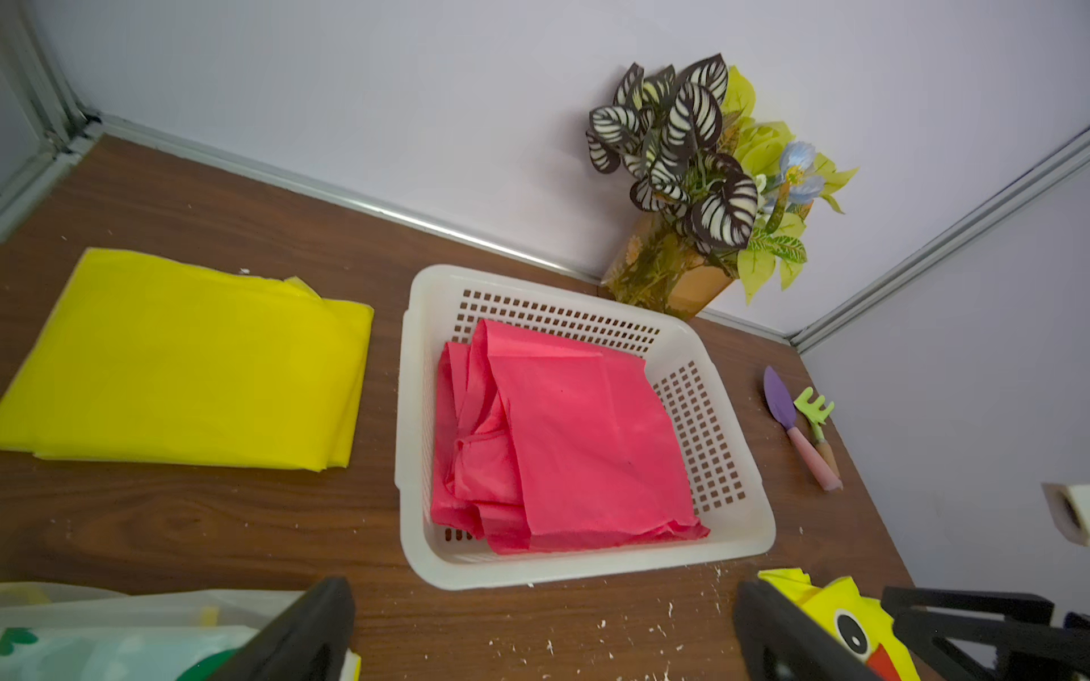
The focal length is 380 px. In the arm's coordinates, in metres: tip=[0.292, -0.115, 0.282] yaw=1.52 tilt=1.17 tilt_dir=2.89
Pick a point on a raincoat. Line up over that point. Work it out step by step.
Raincoat: at (577, 435)
Spot straight below the gripper: (390, 645)
Offset right in the image ≈ 0.130 m
Offset up in the image ≈ 0.159 m
Image right, in the arm's axes = (cos(yaw), sin(yaw)) = (cos(1.52), sin(1.52)) = (0.051, 0.999)
Image up, in the arm's axes = (-sin(yaw), cos(yaw)) = (-0.999, 0.051)
Move = offset right × image right + offset up × image up = 0.130 × (0.051, 0.999) + 0.159 × (-0.999, 0.051) = (-0.152, 0.138) m
Target = tip + move = (0.292, -0.115) + (-0.152, 0.138) = (0.140, 0.023) m
Distance to move = √((-0.152)² + 0.138²) = 0.205 m
Lined up before moving (within 0.02 m)? 0.205 ≥ 0.02, so no
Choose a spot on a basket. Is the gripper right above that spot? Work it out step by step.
Basket: at (588, 568)
Spot straight below the gripper: (390, 645)
Offset right in the image ≈ 0.109 m
Offset up in the image ≈ 0.039 m
Image right, in the arm's axes = (cos(yaw), sin(yaw)) = (cos(1.52), sin(1.52)) = (0.051, 0.999)
Image up, in the arm's axes = (-sin(yaw), cos(yaw)) = (-0.999, 0.051)
Move = offset right × image right + offset up × image up = 0.109 × (0.051, 0.999) + 0.039 × (-0.999, 0.051) = (-0.033, 0.111) m
Target = tip + move = (0.292, -0.115) + (-0.033, 0.111) = (0.259, -0.004) m
Distance to move = √((-0.033)² + 0.111²) = 0.116 m
Lined up (within 0.02 m)? 0.116 ≥ 0.02, so no
